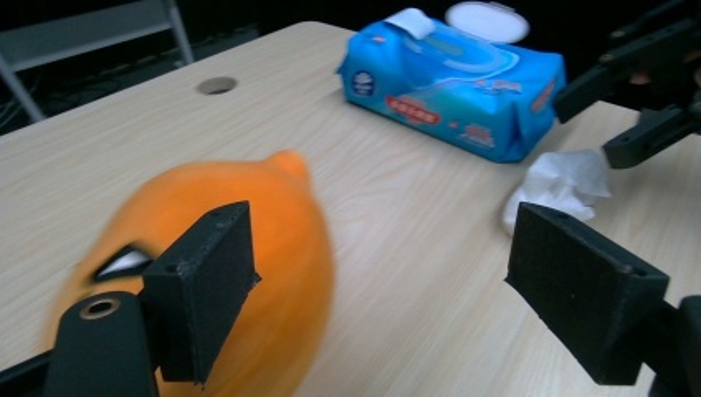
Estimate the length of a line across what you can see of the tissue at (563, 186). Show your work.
Physical size ≈ 6.8 cm
Endpoints: (509, 197), (607, 179)
Apparent size = √((607 − 509)² + (197 − 179)²) = 100 px
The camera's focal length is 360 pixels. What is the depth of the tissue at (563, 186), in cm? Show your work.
Depth = focal length × physical size / apparent size = 360 × 6.8 / 100 = 24.5 cm
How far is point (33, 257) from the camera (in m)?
0.258
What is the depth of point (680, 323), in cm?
6.0
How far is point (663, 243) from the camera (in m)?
0.256
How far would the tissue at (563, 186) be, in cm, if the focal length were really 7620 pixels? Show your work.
Depth = focal length × physical size / apparent size = 7620 × 6.8 / 100 = 518.2 cm
